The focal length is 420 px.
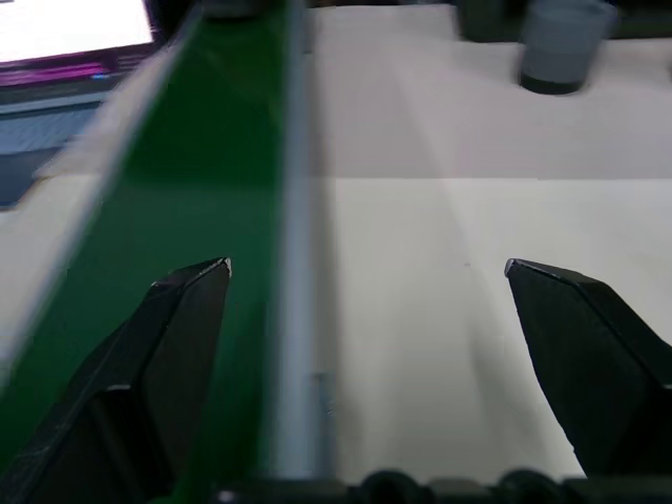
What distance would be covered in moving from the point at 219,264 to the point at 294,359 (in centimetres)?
3.1

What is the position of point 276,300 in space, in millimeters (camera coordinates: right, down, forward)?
(-18, 15, 128)

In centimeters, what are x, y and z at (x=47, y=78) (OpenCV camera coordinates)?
(-36.7, -22.2, 52.2)

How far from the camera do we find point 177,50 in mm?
282

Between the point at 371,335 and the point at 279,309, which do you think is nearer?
the point at 279,309

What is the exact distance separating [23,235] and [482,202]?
0.917 feet

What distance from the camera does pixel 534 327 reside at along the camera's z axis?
3.68 inches

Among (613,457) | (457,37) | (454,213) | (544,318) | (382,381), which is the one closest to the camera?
(613,457)

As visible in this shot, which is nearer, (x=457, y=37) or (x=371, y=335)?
(x=371, y=335)

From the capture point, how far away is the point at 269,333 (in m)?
0.121

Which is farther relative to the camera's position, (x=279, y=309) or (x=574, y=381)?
(x=279, y=309)

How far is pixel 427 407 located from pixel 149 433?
0.120 m

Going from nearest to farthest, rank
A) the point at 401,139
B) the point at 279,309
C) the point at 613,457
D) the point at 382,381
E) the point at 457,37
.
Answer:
the point at 613,457 → the point at 279,309 → the point at 382,381 → the point at 401,139 → the point at 457,37

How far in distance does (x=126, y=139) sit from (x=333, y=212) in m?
0.116

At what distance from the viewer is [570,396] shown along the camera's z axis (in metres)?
0.079

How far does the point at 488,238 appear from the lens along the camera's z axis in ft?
0.736

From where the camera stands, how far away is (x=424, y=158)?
0.945 feet

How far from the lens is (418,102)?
348 millimetres

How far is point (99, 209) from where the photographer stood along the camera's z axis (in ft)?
0.526

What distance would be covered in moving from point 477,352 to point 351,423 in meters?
0.061

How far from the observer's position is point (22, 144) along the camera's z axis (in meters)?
0.470

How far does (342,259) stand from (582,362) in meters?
0.152

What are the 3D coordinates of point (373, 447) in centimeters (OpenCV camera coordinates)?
(1.3, 7.1, 15.0)
